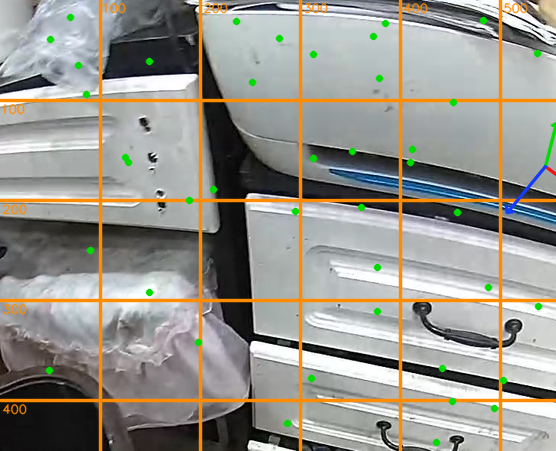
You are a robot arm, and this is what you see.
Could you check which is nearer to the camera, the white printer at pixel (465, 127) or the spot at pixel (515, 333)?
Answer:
white printer at pixel (465, 127)
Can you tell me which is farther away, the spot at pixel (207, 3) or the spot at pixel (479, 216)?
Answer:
spot at pixel (479, 216)
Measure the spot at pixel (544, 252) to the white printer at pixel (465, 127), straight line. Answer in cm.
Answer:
14.8
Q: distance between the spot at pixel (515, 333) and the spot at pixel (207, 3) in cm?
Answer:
37.6
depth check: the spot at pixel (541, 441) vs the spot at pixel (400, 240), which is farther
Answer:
spot at pixel (541, 441)
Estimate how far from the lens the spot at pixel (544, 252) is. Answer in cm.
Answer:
35.8
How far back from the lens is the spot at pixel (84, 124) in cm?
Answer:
38.3
